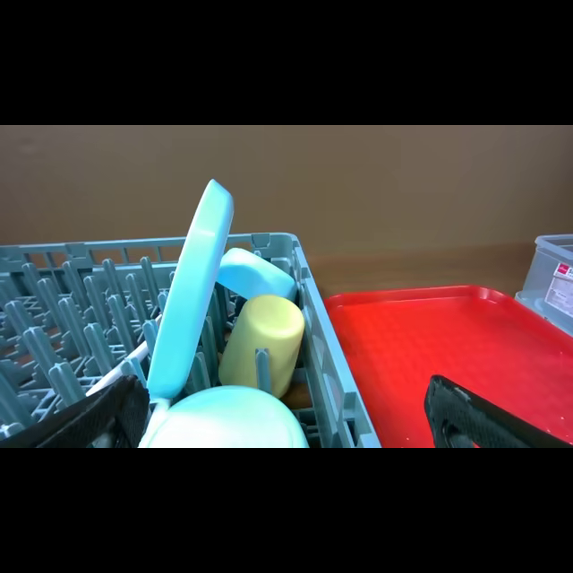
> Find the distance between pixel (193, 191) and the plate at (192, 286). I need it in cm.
~42.7cm
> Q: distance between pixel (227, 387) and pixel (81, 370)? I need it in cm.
My estimate is 23.3cm.
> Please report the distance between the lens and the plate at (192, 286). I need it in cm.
Close to 17.5cm.
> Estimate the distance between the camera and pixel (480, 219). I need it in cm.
I'd estimate 63.2cm.
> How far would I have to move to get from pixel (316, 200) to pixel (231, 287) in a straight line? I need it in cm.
I'd say 33.7cm.
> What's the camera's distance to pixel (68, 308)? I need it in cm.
Somewhere near 31.4cm.
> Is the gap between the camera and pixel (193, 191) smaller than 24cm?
no
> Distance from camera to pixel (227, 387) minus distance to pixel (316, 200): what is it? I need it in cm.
Close to -38.2cm.
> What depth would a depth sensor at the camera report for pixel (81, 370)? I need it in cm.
That's 32.4cm.
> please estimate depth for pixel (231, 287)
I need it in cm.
31.1cm.
